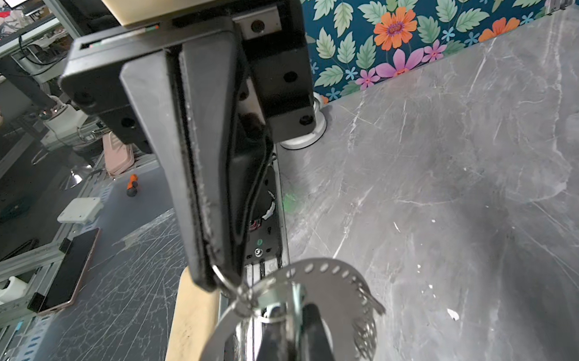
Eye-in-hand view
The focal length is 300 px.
**Report the depth value at the spot at pixel (139, 82). (Unit: mm) A rough figure will do.**
105

**In terms of depth, which comes first from the camera: the spot at pixel (572, 304) or the spot at pixel (569, 49)?**
spot at pixel (572, 304)

**Measure how far the spot at pixel (414, 151) and the spot at pixel (497, 210) are from each other. (Unit: mm) A rough figure will do.**
156

